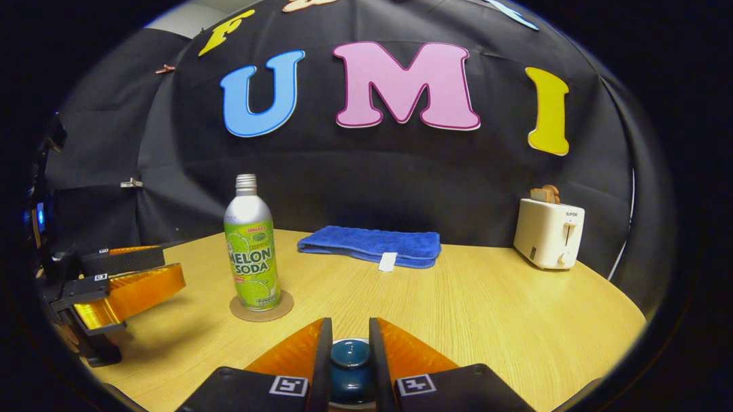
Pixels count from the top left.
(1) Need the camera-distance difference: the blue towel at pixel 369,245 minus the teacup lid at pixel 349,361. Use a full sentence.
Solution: How much farther the blue towel at pixel 369,245 is than the teacup lid at pixel 349,361 from the camera: 0.476 metres.
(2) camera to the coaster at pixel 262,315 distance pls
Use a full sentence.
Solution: The distance between the lens and the coaster at pixel 262,315 is 0.231 metres.
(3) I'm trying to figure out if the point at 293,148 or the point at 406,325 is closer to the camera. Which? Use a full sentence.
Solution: In this photo, of the point at 293,148 and the point at 406,325, the one closer to the camera is the point at 406,325.
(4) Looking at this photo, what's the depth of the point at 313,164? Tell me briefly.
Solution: The point at 313,164 is at a depth of 0.629 metres.
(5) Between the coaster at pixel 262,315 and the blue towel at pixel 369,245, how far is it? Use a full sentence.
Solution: Between the blue towel at pixel 369,245 and the coaster at pixel 262,315, the distance is 0.366 metres.
